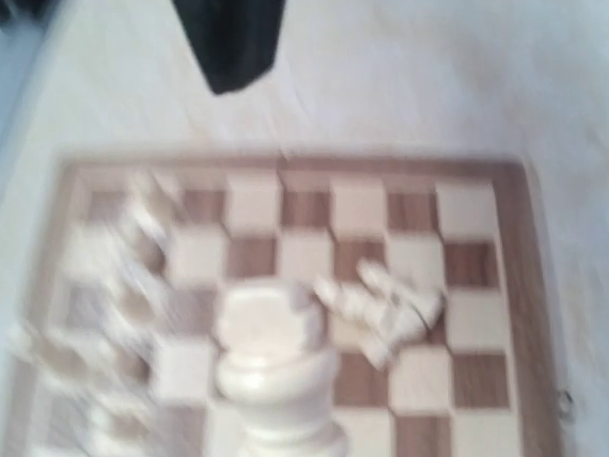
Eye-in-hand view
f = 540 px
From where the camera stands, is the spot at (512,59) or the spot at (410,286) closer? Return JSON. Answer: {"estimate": "spot at (410,286)"}
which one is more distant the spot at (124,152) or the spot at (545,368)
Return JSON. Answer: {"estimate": "spot at (124,152)"}
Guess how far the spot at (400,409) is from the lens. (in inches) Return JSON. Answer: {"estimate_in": 10}
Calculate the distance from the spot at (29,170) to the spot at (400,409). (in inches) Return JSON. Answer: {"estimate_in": 11}
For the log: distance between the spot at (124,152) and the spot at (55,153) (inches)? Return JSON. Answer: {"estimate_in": 3}
